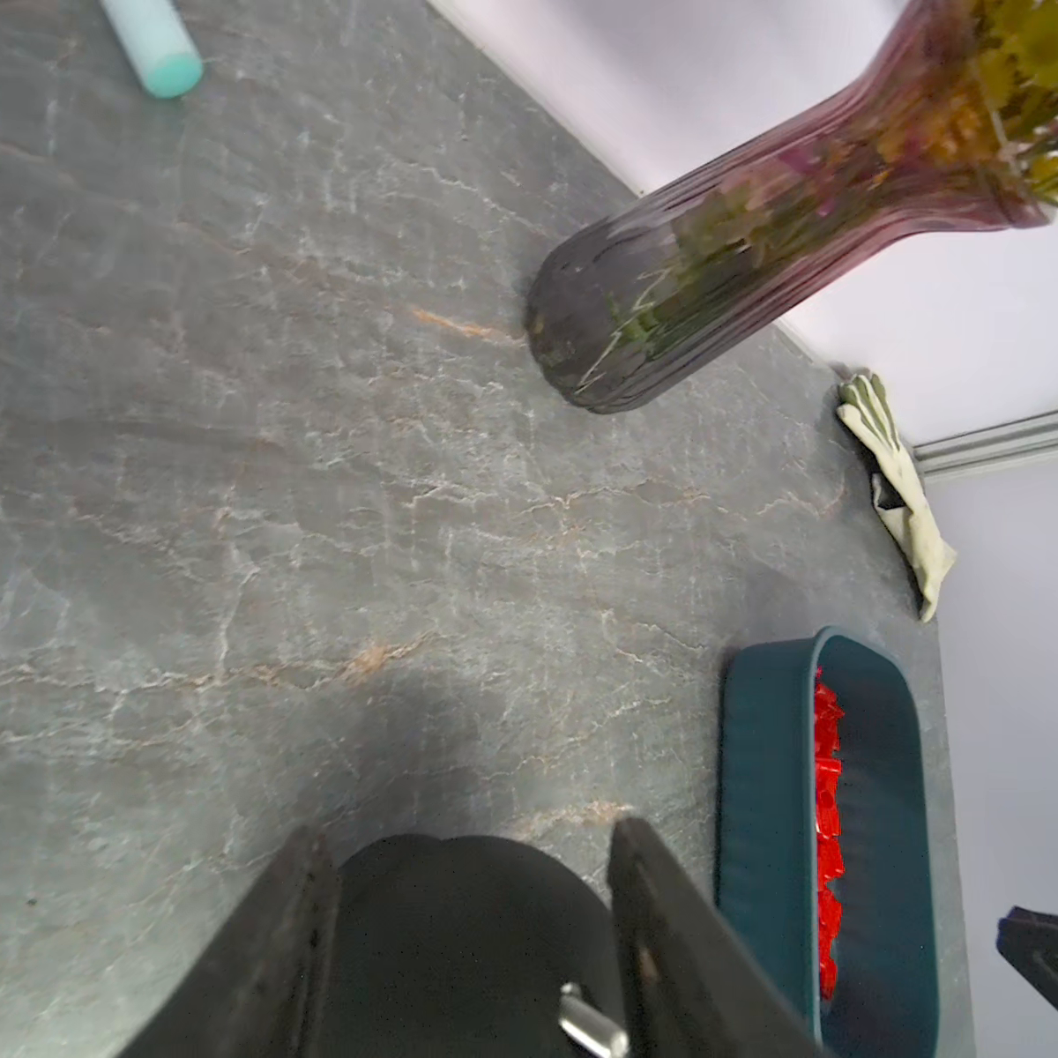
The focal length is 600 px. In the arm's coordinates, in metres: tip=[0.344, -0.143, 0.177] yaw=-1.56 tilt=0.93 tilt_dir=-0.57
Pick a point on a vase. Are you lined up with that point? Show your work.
Vase: pixel (890, 163)
Where the gripper would land if lowered vertically: (203, 767)
Offset right in the picture ≈ 0.176 m
Offset up in the picture ≈ 0.203 m
Picture right, in the arm's axes = (cos(yaw), sin(yaw)) = (cos(-1.56), sin(-1.56)) = (0.011, -1.000)
Picture up, in the arm's axes = (-sin(yaw), cos(yaw)) = (1.000, 0.011)
Move = offset right × picture right + offset up × picture up = 0.176 × (0.011, -1.000) + 0.203 × (1.000, 0.011) = (0.205, -0.174) m
Target = tip + move = (0.344, -0.143) + (0.205, -0.174) = (0.549, -0.317) m
Distance to move = √(0.205² + (-0.174)²) = 0.269 m
Lined up (within 0.02 m)? 0.269 ≥ 0.02, so no
